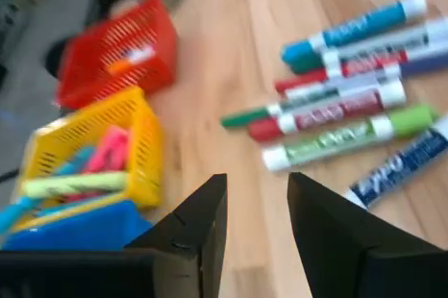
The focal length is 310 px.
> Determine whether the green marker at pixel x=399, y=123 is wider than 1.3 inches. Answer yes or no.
No
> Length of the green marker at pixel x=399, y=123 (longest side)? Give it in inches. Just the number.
4.8
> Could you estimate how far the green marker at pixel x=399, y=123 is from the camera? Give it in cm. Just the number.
20.8
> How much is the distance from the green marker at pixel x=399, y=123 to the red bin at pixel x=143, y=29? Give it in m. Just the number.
0.325
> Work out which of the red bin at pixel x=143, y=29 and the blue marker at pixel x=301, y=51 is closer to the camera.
blue marker
